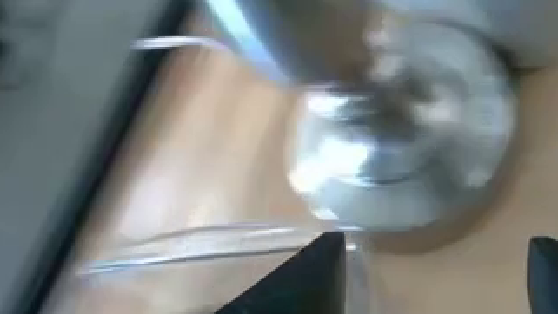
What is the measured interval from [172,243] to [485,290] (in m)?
0.220

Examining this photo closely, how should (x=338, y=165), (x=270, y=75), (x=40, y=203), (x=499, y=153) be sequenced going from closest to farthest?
(x=270, y=75)
(x=499, y=153)
(x=338, y=165)
(x=40, y=203)

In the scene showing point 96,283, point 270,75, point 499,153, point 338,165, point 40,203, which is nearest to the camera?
point 270,75

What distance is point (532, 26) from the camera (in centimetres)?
26.1

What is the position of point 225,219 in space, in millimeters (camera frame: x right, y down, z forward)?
(-34, 42, 389)

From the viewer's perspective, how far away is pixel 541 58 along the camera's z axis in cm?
28.9

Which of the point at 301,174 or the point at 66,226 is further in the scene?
the point at 66,226

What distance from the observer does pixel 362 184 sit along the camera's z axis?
29.2cm

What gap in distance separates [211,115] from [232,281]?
0.135m

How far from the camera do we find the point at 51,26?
2508 mm

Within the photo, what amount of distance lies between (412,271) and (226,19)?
6.59 inches

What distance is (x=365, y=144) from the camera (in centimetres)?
28.2

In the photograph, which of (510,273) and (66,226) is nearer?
(510,273)

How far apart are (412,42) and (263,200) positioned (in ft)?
0.464

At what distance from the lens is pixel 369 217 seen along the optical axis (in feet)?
0.946

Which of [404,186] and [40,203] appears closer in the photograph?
[404,186]

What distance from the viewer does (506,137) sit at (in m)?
0.265

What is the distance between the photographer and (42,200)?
202.6 cm

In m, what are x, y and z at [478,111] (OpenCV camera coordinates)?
(0.102, -0.023, 0.276)

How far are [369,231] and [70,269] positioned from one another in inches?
10.09

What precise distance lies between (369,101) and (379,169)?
43 millimetres

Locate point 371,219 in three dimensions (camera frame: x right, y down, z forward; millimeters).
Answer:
(48, 32, 287)

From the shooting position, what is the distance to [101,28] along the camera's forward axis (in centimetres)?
231.4
